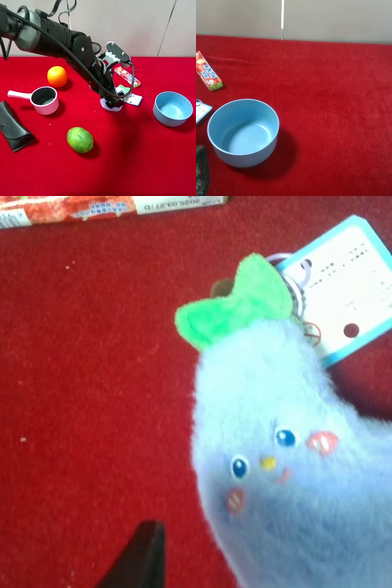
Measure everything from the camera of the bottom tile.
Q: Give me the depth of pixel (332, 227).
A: 216 mm
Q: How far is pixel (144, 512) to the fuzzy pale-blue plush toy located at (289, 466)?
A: 75 mm
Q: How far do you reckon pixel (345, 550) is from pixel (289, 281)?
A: 114 mm
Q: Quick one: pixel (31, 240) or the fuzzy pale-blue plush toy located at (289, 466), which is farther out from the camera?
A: pixel (31, 240)
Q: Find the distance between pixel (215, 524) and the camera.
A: 149 mm
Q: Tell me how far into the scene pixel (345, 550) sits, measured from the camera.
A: 135 mm
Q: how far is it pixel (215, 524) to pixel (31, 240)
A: 153 mm
